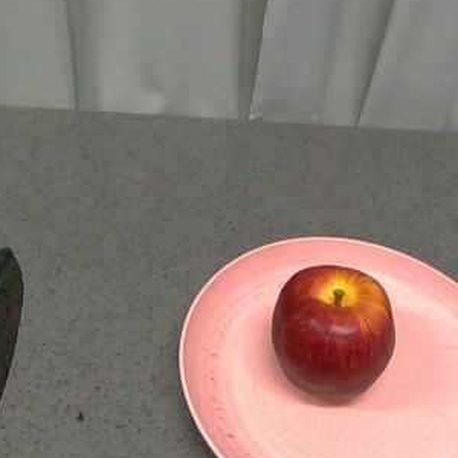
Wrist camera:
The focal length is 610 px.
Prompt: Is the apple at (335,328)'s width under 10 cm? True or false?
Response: true

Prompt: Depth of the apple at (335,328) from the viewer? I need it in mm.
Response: It's about 355 mm away.

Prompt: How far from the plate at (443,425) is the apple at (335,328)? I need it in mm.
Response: Just about 104 mm.

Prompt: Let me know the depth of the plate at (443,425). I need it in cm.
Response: Close to 38.2 cm.

